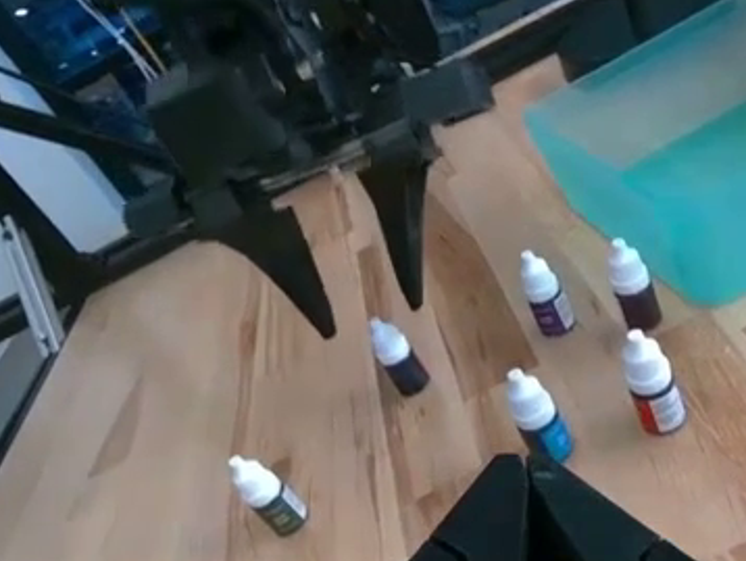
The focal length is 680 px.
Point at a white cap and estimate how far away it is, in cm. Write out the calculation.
Pixel: (530, 401)
Opposite edges: (514, 369), (542, 425)
Size in pixels = sqrt((542 - 514)**2 + (425 - 369)**2) = 63 px
Real size ~ 2.5 cm
Depth = focal length * real size / size in pixels = 680 * 2.5 / 63 = 27.0 cm
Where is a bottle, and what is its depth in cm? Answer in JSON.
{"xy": [267, 495], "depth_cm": 31.4}
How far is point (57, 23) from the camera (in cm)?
319.6
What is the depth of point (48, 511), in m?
0.439
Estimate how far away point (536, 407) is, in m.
0.274
